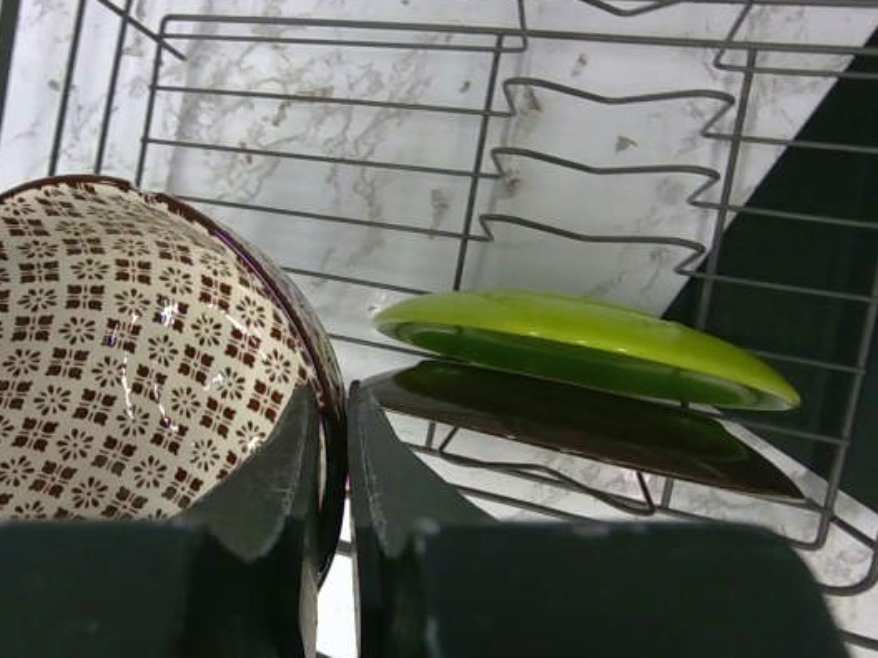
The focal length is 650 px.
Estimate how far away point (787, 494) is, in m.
0.195
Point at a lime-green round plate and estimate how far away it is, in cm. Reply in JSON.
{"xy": [577, 341], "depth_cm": 18.0}
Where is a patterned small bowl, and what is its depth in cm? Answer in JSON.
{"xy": [135, 349], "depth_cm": 18.8}
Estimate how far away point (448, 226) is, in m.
0.340
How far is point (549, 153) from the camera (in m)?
0.326
